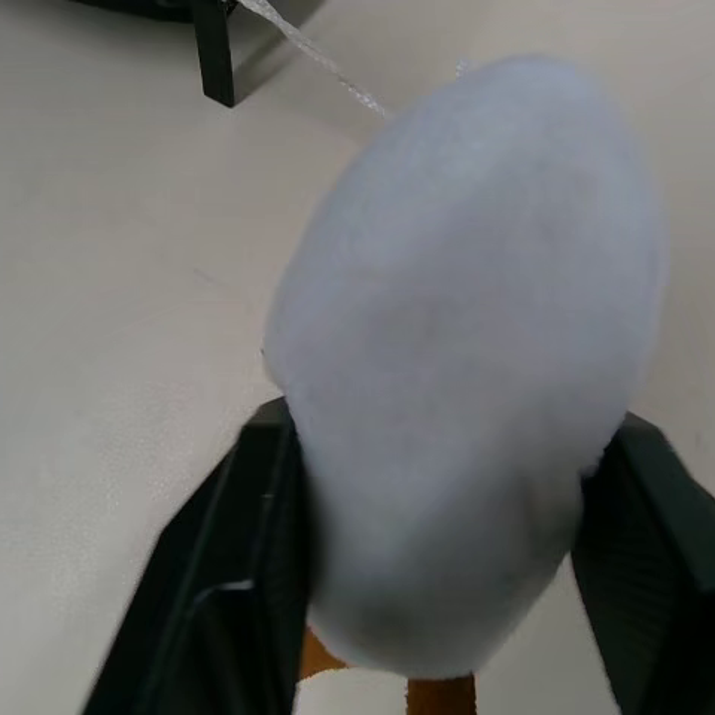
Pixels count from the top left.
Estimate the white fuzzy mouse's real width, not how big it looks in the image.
4.6 centimeters
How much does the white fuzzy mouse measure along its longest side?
8.4 centimeters
